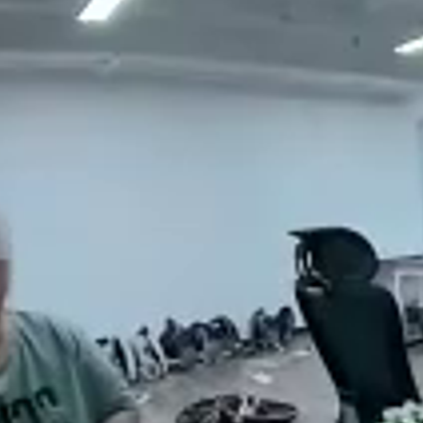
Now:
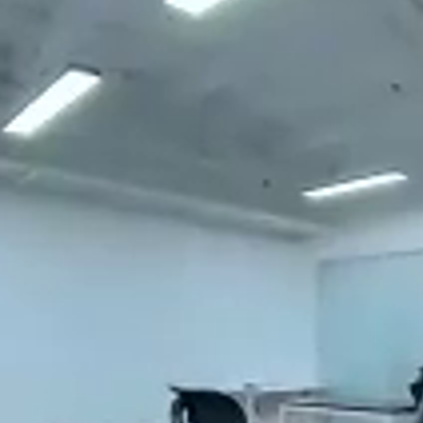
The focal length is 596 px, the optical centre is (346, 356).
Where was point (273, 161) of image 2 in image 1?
[360, 18]
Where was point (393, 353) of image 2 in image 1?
out of view
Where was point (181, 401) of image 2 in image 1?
[305, 244]
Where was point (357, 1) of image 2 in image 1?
out of view
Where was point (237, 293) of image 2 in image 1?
[337, 160]
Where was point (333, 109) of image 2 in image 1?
out of view
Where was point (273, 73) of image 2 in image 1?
out of view
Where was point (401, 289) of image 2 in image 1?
out of view
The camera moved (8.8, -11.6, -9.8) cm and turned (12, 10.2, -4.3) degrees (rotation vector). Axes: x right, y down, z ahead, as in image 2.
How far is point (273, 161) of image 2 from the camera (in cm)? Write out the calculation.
Match in image 1: (360, 18)
Lens distortion: too large to triangulate
Depth by eye ≈ 646.4 cm
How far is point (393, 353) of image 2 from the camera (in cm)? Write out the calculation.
Match in image 1: out of view, so can't triangulate
Depth by eye ≈ 620.7 cm
